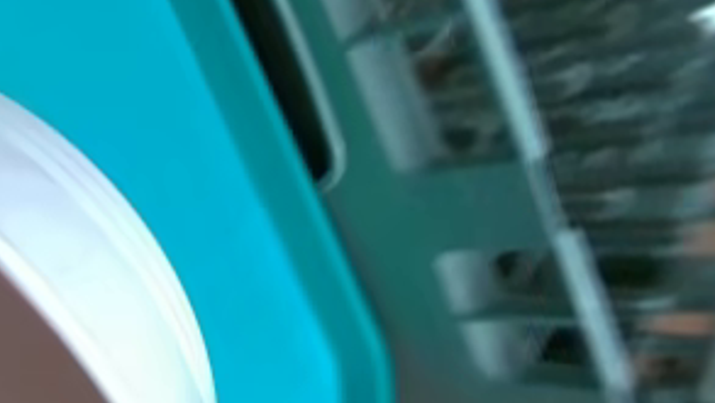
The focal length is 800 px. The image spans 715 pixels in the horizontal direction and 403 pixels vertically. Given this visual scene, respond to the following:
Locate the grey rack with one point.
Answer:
(535,128)

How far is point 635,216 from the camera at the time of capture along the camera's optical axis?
0.449 m

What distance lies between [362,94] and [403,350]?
118mm

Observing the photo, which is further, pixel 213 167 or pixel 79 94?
pixel 213 167

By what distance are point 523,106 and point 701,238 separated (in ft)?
0.762

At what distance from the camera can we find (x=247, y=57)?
28.3 centimetres

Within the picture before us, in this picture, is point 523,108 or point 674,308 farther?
point 674,308

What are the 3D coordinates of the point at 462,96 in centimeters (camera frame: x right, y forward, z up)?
(3.3, 27.1, 3.5)

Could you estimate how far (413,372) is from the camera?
345 millimetres

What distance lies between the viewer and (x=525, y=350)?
31.7cm

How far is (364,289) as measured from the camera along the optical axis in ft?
1.090

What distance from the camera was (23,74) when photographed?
0.229 meters

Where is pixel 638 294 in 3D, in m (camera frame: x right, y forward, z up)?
(0.136, 0.424, -0.046)

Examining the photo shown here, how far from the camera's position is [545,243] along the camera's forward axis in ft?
0.916

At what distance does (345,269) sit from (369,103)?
0.240 feet

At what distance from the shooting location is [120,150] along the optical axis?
25.6cm

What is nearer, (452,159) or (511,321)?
(452,159)

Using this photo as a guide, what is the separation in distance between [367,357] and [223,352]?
0.069 m
